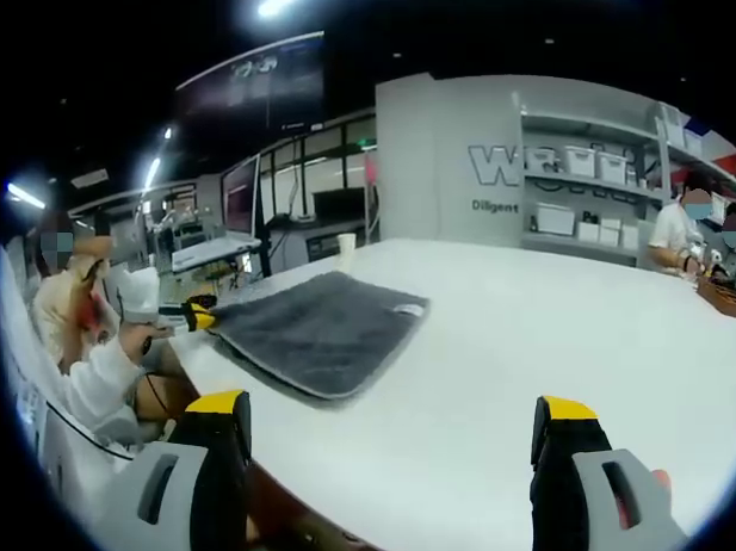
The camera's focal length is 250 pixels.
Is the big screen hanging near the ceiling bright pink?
No, the screen up there is mostly dark.
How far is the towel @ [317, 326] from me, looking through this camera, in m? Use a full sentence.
Seen from the camera, the towel @ [317, 326] lies at a depth of 0.42 meters.
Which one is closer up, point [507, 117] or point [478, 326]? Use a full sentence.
When point [507, 117] and point [478, 326] are compared by distance to the camera, the closer is point [478, 326].
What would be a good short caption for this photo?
Robot workspace with gripper jaws in view
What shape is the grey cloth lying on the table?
It is laid out flat in a roughly four-sided shape with rounded corners.
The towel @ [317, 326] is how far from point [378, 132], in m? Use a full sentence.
In the real scene, point [378, 132] and the towel @ [317, 326] are separated by 3.03 meters, point to point.
